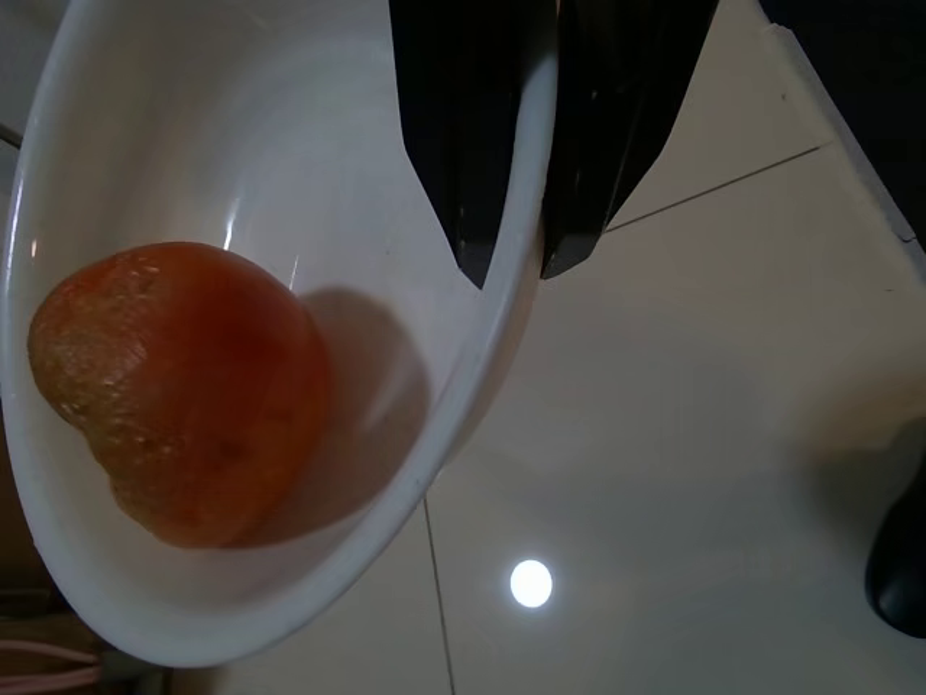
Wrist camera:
Input: Please work out how wide the orange fruit is. No need to be exact. Reply in plain English.
Output: That'd be about 0.05 m.
Input: depth from camera for the white bowl
No need to be exact. Reply in plain English.
Output: The white bowl sits about 0.12 m away.
